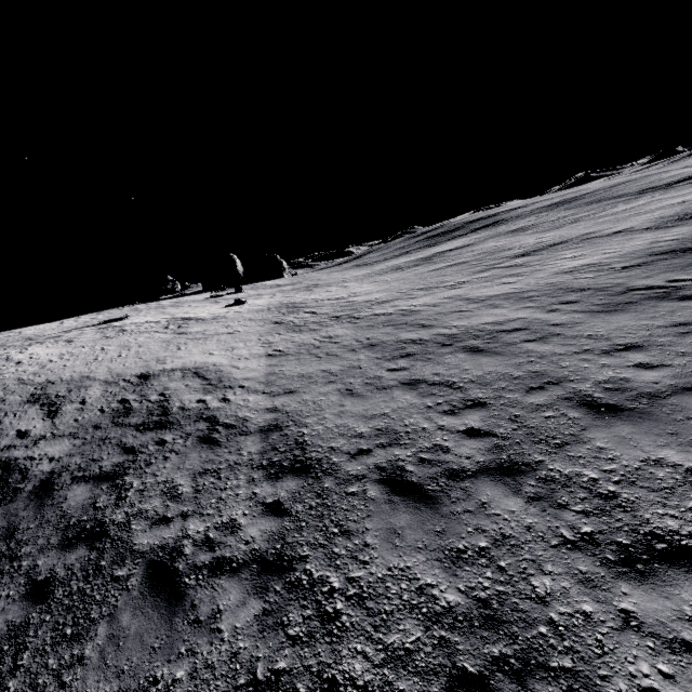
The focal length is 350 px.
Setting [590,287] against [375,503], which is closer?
[375,503]

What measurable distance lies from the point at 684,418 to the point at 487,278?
1604 cm

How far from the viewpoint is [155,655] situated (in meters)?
4.49

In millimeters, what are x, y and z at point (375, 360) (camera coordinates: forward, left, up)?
(12055, -1036, -509)

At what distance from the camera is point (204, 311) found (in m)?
34.2

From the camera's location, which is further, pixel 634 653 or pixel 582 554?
pixel 582 554

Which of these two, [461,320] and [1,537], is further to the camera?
[461,320]

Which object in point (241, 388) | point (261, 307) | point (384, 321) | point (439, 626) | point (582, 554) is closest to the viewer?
point (439, 626)

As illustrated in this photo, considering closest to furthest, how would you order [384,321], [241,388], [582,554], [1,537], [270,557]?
1. [582,554]
2. [270,557]
3. [1,537]
4. [241,388]
5. [384,321]

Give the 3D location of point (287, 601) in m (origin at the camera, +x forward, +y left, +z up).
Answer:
(4.71, 0.80, -3.48)

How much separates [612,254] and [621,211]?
1907cm

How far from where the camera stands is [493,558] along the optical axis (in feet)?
14.7

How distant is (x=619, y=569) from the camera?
3955 millimetres

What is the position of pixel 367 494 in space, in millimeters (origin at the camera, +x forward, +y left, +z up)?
(6129, -373, -2634)

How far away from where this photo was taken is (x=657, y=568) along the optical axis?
3.86 metres

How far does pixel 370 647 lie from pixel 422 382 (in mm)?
6425

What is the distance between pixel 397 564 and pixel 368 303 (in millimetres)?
18640

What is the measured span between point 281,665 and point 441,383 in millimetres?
6735

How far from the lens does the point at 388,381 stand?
402 inches

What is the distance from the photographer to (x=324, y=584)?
4.79 meters

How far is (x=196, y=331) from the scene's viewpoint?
75.3 ft

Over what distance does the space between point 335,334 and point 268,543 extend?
452 inches

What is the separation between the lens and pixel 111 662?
179 inches
